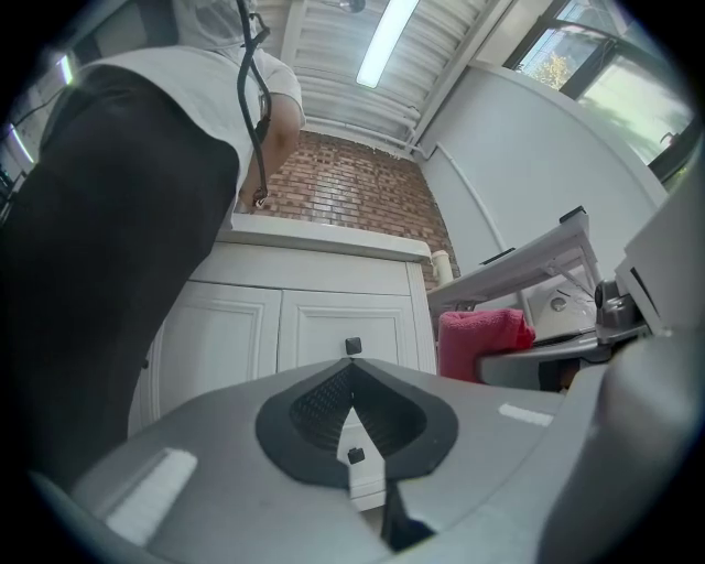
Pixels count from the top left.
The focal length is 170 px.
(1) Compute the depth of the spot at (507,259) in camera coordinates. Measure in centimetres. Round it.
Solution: 40 centimetres
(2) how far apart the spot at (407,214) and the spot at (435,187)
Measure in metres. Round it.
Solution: 0.63 metres
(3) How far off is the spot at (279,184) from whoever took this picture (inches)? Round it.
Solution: 39 inches
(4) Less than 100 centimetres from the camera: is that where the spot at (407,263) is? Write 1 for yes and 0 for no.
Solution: 1
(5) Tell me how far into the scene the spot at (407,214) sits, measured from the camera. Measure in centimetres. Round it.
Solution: 127 centimetres
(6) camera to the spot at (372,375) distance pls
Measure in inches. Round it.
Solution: 3 inches
